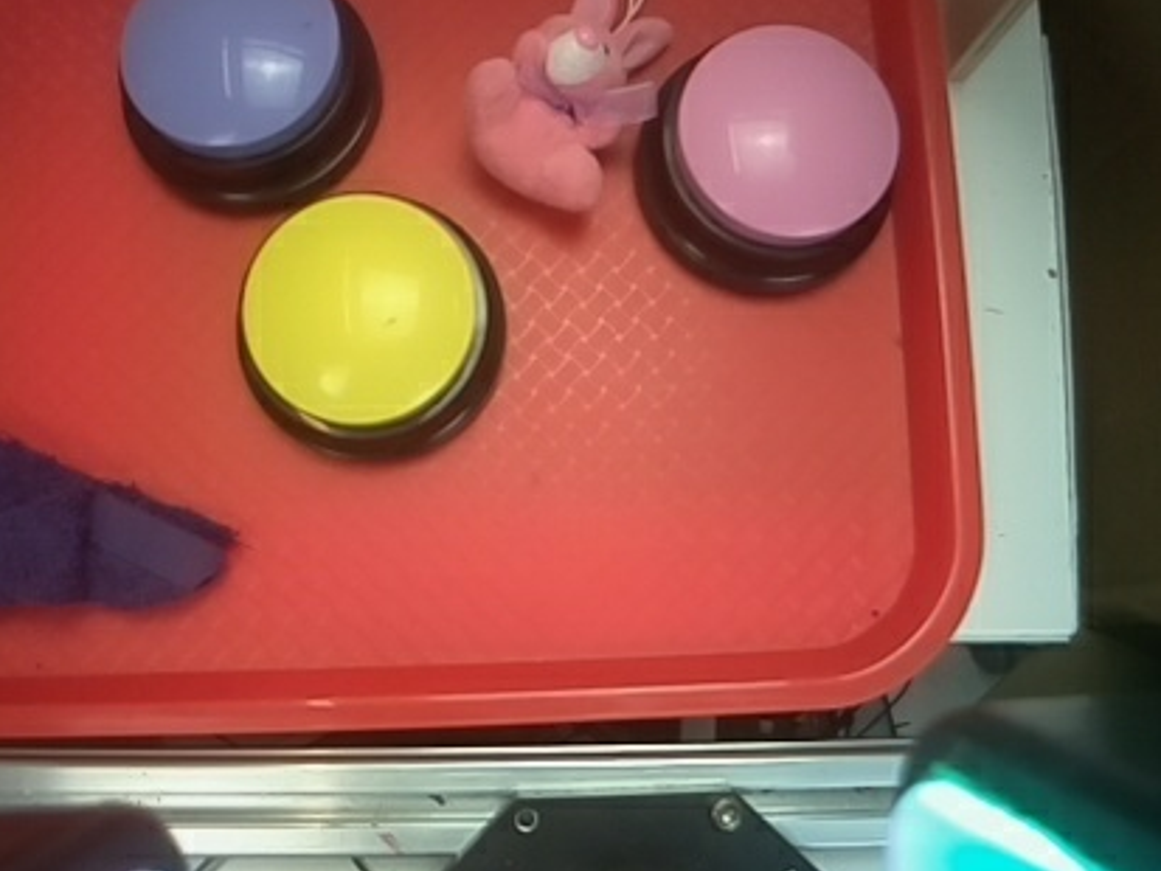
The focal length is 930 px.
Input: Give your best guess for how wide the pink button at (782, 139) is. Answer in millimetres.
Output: ~74mm.
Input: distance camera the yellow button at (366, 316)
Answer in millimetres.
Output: ~286mm.
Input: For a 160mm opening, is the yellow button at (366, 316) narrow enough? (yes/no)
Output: Yes.
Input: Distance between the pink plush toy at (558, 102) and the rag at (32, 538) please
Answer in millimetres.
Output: ~224mm.
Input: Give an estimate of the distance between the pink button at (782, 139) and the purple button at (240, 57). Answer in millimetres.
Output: ~179mm.
